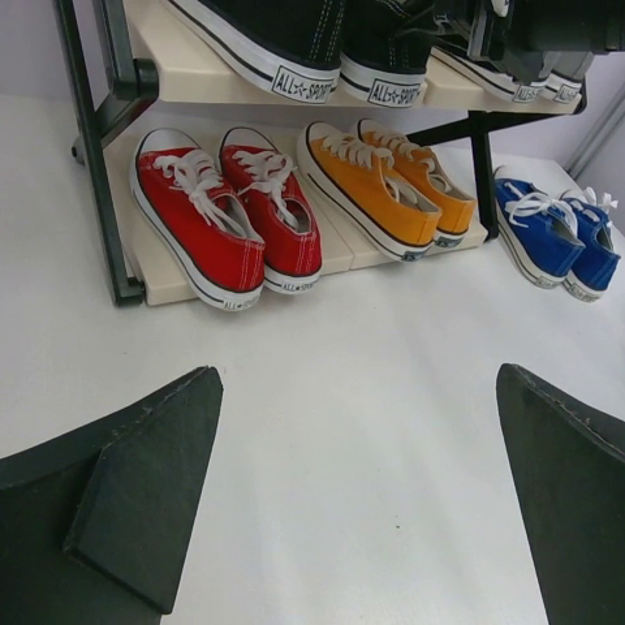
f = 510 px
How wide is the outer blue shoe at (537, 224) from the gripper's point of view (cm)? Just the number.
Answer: 10.2
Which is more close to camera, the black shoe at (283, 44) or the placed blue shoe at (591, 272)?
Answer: black shoe
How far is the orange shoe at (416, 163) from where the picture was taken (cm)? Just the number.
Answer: 64.2
